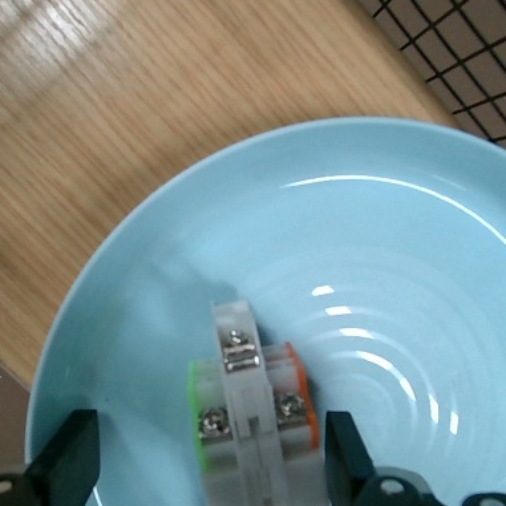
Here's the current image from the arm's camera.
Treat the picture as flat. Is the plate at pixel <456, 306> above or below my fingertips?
Above.

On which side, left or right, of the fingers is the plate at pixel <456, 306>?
Right.

